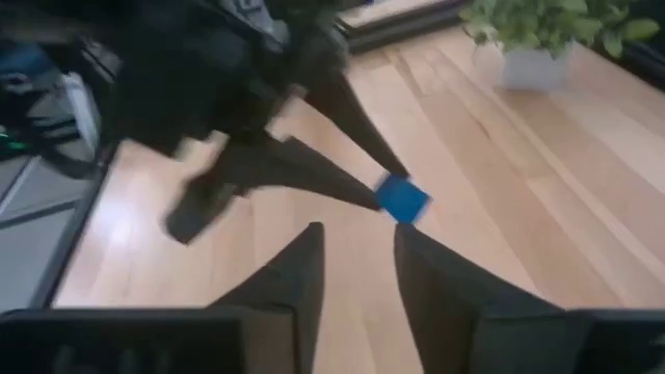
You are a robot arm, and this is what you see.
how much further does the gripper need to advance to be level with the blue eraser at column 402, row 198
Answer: Approx. 0.07 m
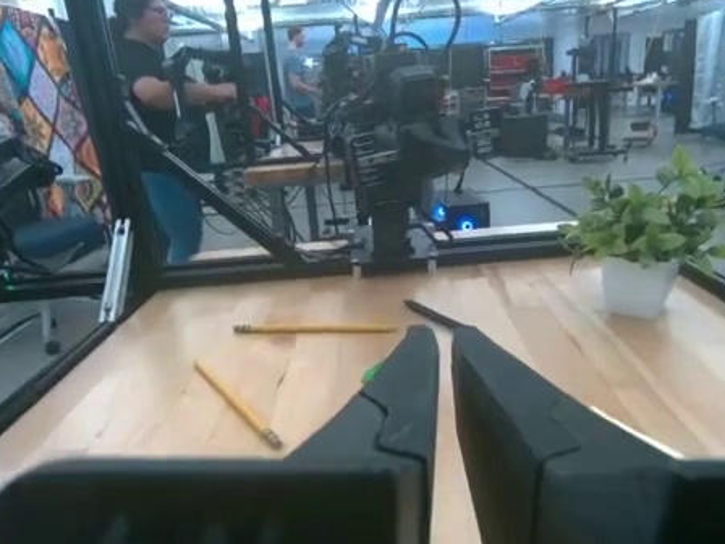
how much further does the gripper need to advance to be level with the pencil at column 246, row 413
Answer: Approx. 0.27 m
